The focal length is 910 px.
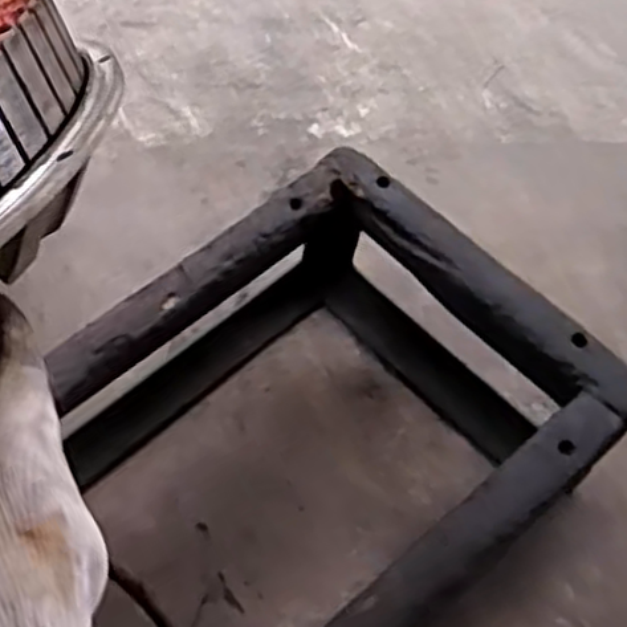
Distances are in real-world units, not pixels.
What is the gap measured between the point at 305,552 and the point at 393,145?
39.9 centimetres

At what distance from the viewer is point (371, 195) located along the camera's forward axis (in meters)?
0.626

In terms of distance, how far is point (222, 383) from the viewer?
0.710m

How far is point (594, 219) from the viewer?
85.4cm

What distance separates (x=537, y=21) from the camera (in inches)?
40.82

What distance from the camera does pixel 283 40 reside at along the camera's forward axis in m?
0.975

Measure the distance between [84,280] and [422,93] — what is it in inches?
16.08

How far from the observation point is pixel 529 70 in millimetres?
974

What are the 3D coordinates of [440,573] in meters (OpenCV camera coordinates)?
(0.062, 0.133, 0.506)

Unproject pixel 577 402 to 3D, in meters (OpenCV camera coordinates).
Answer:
(0.147, 0.049, 0.562)

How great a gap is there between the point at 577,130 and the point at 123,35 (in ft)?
1.562

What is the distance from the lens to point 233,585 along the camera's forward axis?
2.106 feet

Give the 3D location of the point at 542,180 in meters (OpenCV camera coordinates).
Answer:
(0.205, -0.125, 0.874)

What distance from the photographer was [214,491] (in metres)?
0.673

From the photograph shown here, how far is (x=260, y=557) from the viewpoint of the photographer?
65.6 centimetres

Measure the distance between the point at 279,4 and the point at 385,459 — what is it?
0.562 metres

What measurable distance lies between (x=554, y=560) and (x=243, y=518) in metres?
0.214

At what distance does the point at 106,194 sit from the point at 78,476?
0.273 m
